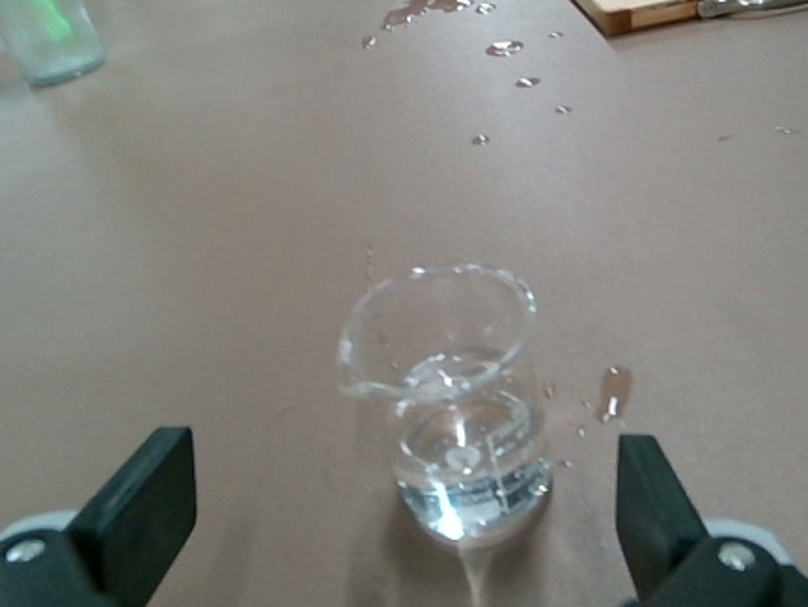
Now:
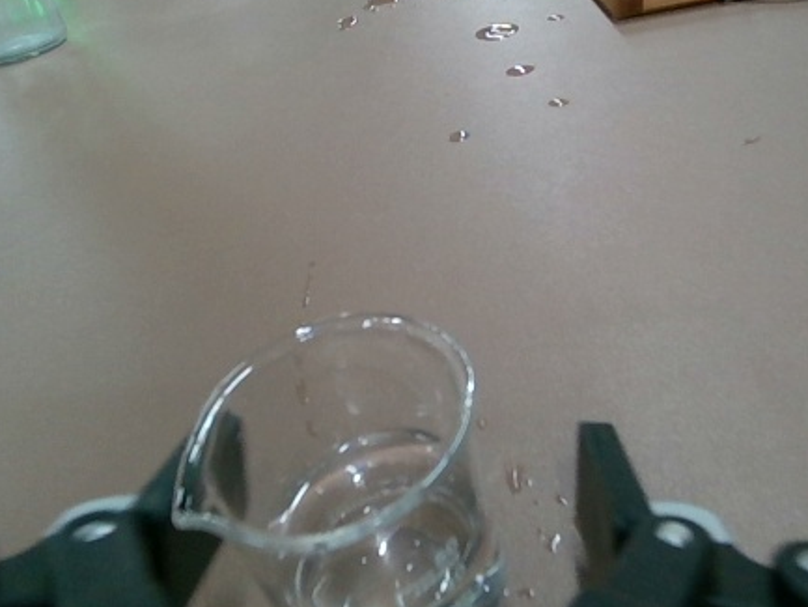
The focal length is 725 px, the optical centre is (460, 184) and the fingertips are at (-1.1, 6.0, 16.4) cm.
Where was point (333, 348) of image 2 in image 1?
[436, 286]
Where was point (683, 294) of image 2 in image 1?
[672, 257]
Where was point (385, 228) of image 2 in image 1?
[426, 216]
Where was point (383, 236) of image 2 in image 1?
[425, 222]
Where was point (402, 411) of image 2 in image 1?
[475, 332]
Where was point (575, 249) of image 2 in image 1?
[585, 226]
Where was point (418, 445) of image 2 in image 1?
[483, 361]
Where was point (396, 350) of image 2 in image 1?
[477, 288]
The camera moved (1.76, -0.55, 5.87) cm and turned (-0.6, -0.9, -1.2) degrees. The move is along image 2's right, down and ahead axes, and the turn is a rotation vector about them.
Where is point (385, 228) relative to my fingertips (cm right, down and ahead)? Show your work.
Match in image 1: (426, 216)
Lens distortion: small
Without the rotation = (426, 216) rotated by (0.6, 0.9, 1.2) degrees = (437, 208)
Shift in x = 437 - 385 = 52 px
Pixels from centre = 437 - 460 = -23 px
Depth = (focal length * move right - pixels from centre * move ahead) / shift = (725 * 1.76 - (-23) * 5.87) / 52 = (1276 - (-135.01)) / 52 = 1411.01 / 52 = 27.1 cm
Right of the camera = (x - centre x) * depth / focal length = (385 - 460) * 27.1 / 725 = -2.8 cm
Down from the camera = (y - centre y) * depth / focal length = (228 - 184) * 27.1 / 725 = 1.6 cm
From the fingertips = (right, down, depth) - fingertips = (-2.8, 1.6, 27.1) - (-1.1, 6.0, 16.4) = (-1.7, -4.4, 10.7) cm
Would closing now pinch that exact spot? no
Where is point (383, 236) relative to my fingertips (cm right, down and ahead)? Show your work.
Match in image 1: (425, 222)
Lens distortion: small
Without the rotation = (425, 222) rotated by (0.6, 0.9, 1.2) degrees = (436, 214)
Shift in x = 436 - 383 = 53 px
Pixels from centre = 436 - 460 = -24 px
Depth = (focal length * move right - pixels from centre * move ahead) / shift = (725 * 1.76 - (-24) * 5.87) / 53 = (1276 - (-140.88)) / 53 = 1416.88 / 53 = 26.7 cm
Right of the camera = (x - centre x) * depth / focal length = (383 - 460) * 26.7 / 725 = -2.8 cm
Down from the camera = (y - centre y) * depth / focal length = (236 - 184) * 26.7 / 725 = 1.9 cm
From the fingertips = (right, down, depth) - fingertips = (-2.8, 1.9, 26.7) - (-1.1, 6.0, 16.4) = (-1.7, -4.1, 10.3) cm
Would closing now pinch that exact spot? no
